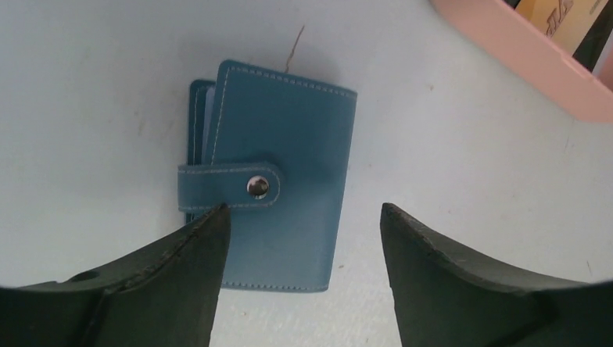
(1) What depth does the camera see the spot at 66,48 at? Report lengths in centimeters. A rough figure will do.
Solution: ~14 cm
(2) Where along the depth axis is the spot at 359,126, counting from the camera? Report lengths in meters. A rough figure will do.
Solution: ~0.19 m
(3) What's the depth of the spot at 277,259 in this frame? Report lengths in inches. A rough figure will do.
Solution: ~6 in
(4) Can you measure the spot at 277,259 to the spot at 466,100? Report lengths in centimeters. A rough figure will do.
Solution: ~15 cm
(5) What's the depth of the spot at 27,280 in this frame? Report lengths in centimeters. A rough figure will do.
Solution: ~15 cm
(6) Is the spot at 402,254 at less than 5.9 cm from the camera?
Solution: No
